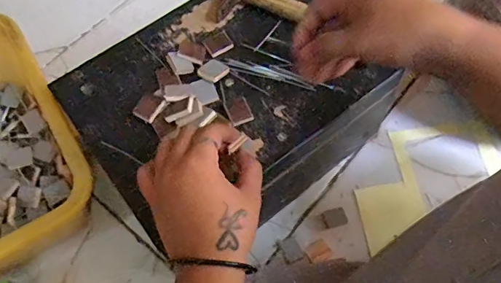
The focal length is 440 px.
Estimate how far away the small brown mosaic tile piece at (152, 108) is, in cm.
39.1
